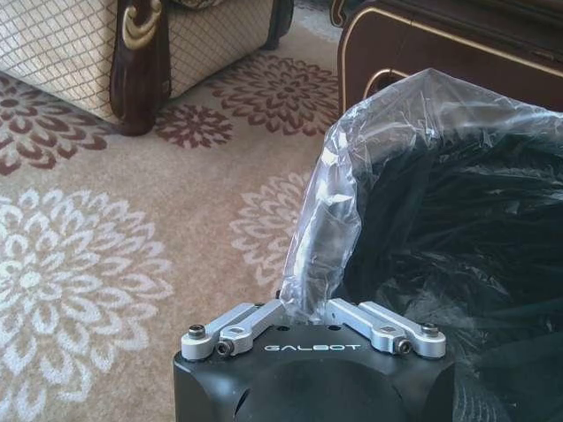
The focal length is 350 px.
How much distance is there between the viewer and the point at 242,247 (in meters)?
0.709

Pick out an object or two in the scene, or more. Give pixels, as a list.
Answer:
- black trash bin (458, 219)

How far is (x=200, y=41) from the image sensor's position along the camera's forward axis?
957mm

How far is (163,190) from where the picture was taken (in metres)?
0.775

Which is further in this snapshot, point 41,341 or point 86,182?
point 86,182

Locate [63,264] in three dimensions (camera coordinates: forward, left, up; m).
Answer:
(0.605, 0.381, -0.093)

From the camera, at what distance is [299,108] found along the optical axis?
1154mm

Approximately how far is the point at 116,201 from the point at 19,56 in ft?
1.336

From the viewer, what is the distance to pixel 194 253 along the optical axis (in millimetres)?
675

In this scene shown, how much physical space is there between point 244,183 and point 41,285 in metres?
0.454

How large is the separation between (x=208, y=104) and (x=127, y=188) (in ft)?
1.389

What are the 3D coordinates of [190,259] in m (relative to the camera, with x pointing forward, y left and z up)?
(0.664, 0.172, -0.093)

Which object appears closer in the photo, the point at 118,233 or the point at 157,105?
the point at 118,233

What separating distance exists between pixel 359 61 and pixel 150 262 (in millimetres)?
575

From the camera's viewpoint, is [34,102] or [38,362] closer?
[38,362]

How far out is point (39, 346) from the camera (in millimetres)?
507

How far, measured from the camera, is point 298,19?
70.46 inches

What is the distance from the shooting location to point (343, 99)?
2.570ft
